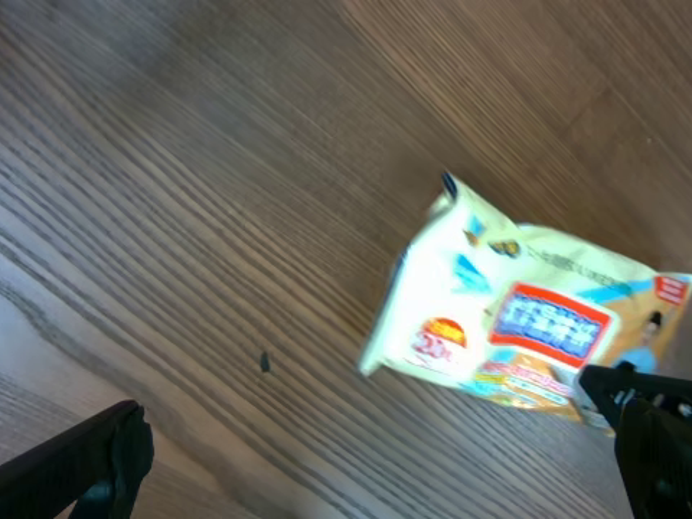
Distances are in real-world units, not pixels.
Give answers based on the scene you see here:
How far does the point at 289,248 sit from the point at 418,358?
108 mm

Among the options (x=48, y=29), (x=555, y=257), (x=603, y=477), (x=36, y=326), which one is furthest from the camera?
(x=603, y=477)

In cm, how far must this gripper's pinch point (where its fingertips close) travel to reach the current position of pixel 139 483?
5.0

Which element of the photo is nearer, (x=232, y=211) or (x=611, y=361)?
(x=232, y=211)

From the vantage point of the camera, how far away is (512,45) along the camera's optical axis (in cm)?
28.7

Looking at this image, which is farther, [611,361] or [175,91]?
[611,361]

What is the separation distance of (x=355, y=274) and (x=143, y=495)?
7.31 inches

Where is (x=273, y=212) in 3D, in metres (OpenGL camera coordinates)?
(-0.042, 0.027, -0.278)

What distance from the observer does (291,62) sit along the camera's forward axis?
0.267 metres

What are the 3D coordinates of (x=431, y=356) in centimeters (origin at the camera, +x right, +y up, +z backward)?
(5.6, -6.3, -29.9)

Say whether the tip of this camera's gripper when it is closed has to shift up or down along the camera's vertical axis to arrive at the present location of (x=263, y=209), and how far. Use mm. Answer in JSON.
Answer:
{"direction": "up", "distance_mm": 63}

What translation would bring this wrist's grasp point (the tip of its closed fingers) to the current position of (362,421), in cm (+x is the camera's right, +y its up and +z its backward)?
(0.4, -7.3, -21.5)

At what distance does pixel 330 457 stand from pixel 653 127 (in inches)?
12.64

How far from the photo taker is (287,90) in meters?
0.268

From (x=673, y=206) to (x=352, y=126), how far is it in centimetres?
24.8

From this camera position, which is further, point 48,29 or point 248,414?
point 248,414

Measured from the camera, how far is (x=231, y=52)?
0.855 feet

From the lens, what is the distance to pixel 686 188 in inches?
12.87

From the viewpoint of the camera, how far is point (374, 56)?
0.274m

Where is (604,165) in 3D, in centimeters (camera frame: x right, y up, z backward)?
(18.1, 6.6, -31.2)

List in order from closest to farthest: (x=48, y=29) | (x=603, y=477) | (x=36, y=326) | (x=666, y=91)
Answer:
(x=48, y=29)
(x=36, y=326)
(x=666, y=91)
(x=603, y=477)

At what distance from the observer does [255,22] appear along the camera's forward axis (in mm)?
260

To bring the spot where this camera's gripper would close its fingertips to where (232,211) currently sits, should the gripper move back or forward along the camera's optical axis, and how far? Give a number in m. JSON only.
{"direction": "forward", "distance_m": 0.179}

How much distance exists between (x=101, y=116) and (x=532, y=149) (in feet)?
0.837

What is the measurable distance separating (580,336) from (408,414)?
0.126 meters

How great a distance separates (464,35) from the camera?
0.281 metres

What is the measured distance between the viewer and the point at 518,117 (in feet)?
0.969
